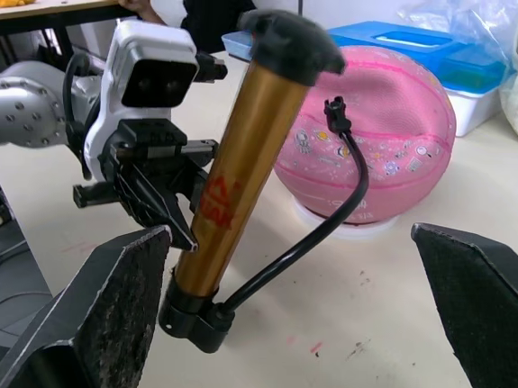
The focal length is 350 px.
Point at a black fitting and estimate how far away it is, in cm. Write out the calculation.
Position in the image: (334, 110)
Endpoints: (333, 101), (341, 132)
Size in the image = √((341 - 333)² + (132 - 101)²) = 32 px
True size ≈ 2.8 cm
Distance = focal length × true size / size in the image = 350 × 2.8 / 32 = 30.6 cm
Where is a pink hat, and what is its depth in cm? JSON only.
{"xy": [400, 112], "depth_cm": 27.1}
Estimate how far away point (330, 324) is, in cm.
26.9
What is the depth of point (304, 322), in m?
0.270
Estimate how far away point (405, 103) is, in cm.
26.7
